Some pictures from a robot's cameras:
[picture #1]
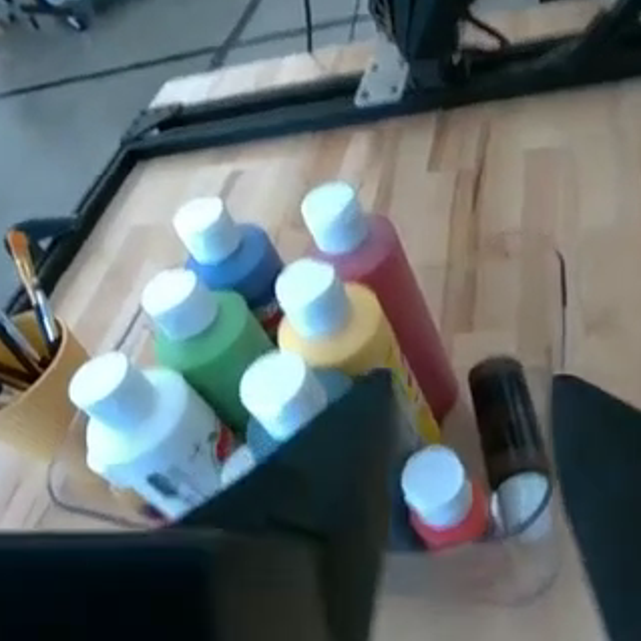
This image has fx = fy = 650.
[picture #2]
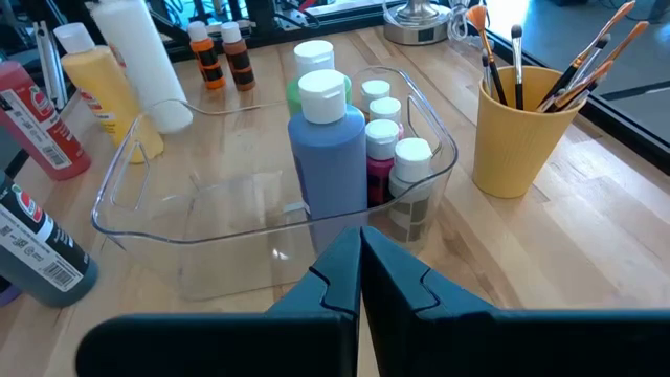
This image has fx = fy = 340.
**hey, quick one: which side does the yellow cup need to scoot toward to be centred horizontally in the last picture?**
Left.

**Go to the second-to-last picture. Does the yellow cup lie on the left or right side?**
Left.

